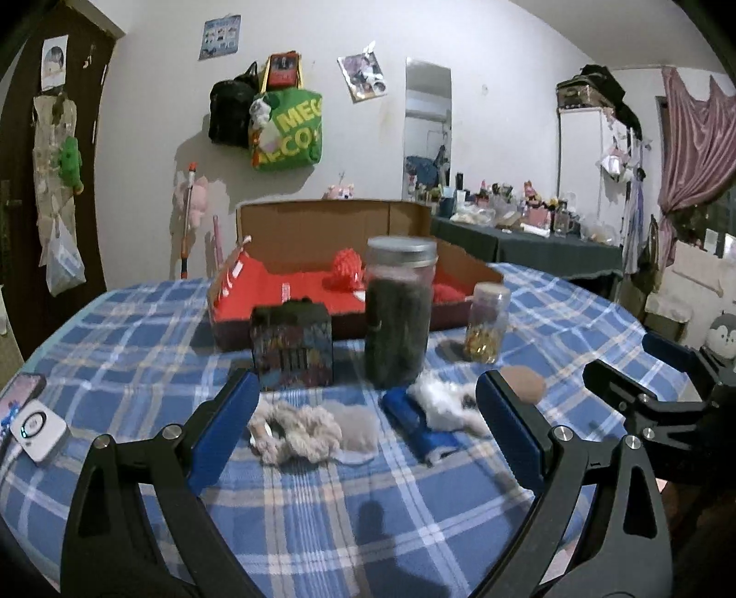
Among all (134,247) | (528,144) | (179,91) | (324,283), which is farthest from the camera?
(528,144)

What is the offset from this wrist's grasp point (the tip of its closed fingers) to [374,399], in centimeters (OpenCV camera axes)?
(0.8, 5.5, 9.9)

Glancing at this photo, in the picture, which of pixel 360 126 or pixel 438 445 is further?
pixel 360 126

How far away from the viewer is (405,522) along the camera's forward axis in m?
0.122

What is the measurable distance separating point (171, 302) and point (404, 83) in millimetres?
1503

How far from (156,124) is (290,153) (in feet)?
2.564

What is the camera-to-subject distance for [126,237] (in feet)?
3.564

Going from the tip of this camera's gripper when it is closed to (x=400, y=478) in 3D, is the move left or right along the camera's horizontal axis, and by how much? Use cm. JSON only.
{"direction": "right", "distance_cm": 2.3}

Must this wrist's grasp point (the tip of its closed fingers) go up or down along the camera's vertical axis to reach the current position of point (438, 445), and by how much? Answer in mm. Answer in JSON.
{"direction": "down", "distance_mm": 66}

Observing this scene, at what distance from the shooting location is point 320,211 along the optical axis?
0.499 metres

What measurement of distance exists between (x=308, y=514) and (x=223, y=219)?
137.5cm

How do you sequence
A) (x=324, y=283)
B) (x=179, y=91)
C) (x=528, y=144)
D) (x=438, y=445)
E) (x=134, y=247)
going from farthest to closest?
(x=528, y=144), (x=134, y=247), (x=179, y=91), (x=324, y=283), (x=438, y=445)

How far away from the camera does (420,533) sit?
115 millimetres

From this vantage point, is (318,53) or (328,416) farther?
(318,53)

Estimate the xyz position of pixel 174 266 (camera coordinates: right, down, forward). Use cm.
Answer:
(-98.8, -14.2, 122.6)

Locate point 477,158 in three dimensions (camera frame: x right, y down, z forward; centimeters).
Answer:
(66.9, -81.1, 147.6)

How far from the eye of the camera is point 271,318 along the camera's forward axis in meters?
0.220

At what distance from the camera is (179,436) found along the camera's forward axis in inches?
2.39

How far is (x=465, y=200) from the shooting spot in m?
1.429

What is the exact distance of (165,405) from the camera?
0.187m

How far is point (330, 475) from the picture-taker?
0.155 m

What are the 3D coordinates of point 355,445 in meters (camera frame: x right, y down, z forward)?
(-0.007, 0.105, 0.175)

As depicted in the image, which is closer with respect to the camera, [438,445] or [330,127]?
[438,445]

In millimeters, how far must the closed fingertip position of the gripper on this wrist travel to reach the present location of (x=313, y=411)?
69

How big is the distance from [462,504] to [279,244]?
1.574 feet

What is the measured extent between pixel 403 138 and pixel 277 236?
3.790ft

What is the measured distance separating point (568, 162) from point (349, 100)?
5.356 feet
